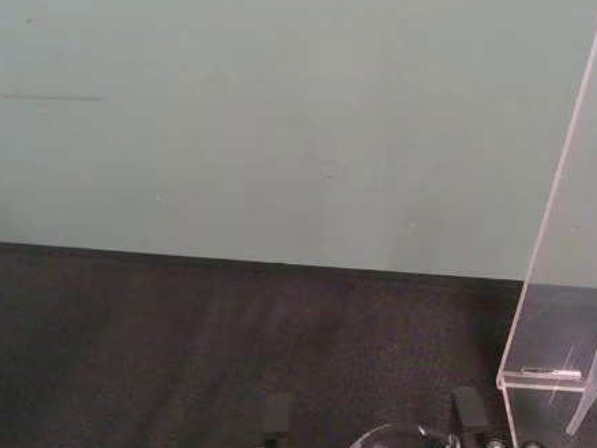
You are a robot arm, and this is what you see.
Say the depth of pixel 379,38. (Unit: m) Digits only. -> 0.472
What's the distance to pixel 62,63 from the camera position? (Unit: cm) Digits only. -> 54.8
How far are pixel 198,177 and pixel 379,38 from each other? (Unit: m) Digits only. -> 0.250
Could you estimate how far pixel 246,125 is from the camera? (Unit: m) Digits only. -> 0.551
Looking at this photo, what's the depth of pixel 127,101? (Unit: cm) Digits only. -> 56.0
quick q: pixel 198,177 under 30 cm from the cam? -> nope
